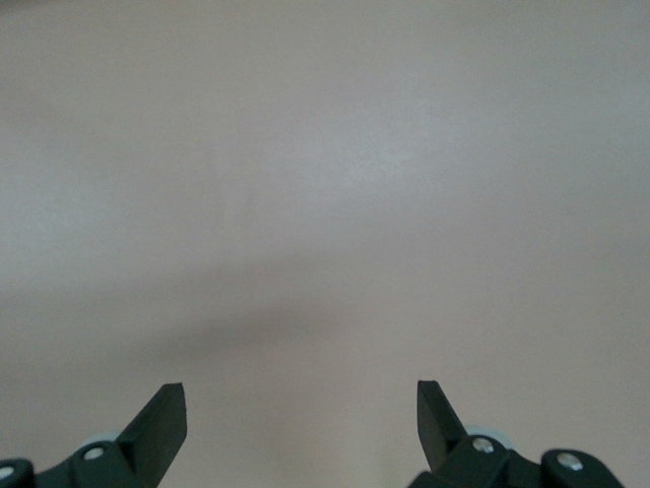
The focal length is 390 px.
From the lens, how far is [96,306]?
0.64 m

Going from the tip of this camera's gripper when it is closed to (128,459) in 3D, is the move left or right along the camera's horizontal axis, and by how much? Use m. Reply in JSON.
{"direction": "left", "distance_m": 0.047}

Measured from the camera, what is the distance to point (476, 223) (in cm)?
62.8

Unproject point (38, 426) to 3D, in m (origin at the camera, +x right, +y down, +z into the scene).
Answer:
(-0.490, 0.306, 0.659)

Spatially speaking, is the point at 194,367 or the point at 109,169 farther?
the point at 194,367

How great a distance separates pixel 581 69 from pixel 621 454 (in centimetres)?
65.2

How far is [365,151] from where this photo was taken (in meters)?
0.61

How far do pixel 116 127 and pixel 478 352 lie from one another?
0.69m

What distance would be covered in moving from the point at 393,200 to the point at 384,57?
21.8 centimetres

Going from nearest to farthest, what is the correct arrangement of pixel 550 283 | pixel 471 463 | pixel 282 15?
pixel 471 463 < pixel 282 15 < pixel 550 283

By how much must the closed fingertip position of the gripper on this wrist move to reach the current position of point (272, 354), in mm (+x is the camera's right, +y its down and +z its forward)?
(-80, 120, 488)

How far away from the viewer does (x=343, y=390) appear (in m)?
0.66

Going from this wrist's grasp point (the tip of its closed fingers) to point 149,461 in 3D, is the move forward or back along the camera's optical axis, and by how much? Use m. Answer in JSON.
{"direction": "back", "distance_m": 0.044}

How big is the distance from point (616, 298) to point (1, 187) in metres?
1.01

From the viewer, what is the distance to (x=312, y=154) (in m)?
0.61

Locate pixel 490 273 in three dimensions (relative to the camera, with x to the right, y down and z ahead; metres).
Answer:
(0.265, 0.046, 0.639)

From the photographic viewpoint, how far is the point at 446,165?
617mm

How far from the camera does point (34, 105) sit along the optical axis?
59.8 centimetres

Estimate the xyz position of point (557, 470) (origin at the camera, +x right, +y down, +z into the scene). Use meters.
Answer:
(0.055, 0.053, 0.093)

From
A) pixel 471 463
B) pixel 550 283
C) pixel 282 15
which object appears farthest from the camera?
pixel 550 283

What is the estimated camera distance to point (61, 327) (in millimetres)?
639

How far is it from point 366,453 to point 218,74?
0.67m

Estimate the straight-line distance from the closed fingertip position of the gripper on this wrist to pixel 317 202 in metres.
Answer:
0.47

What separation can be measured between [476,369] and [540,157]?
361 mm

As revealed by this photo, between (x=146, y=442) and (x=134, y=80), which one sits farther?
(x=134, y=80)

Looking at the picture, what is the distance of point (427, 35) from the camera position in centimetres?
59.4
